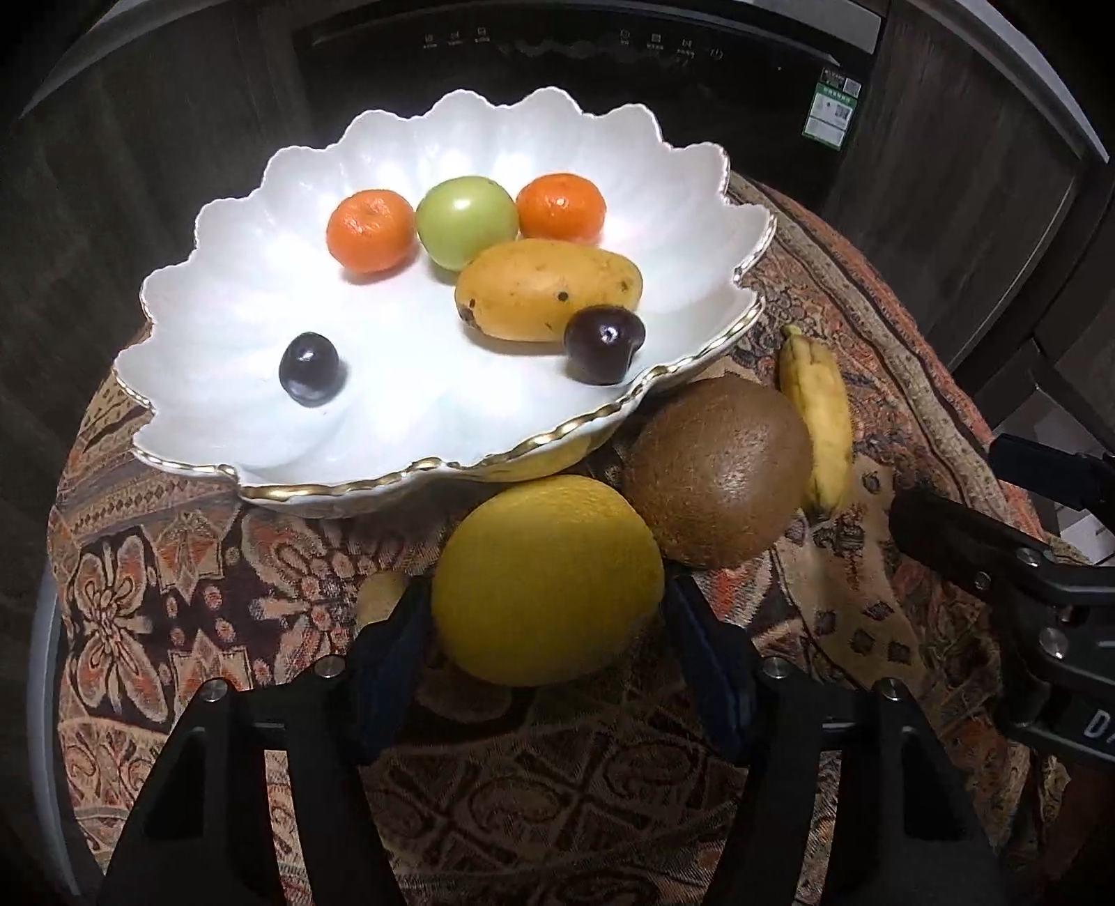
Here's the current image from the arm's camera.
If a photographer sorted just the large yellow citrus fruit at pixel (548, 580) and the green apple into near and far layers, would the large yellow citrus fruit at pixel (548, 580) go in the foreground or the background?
The foreground.
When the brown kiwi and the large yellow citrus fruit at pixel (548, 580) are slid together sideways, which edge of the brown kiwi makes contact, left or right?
Left.
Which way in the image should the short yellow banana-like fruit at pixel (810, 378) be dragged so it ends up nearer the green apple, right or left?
Left.
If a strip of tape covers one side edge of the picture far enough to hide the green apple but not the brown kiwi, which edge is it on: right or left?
Left.
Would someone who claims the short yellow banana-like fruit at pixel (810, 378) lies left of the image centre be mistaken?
Yes.
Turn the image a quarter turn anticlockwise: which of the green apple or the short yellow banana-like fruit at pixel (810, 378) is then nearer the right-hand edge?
The short yellow banana-like fruit.
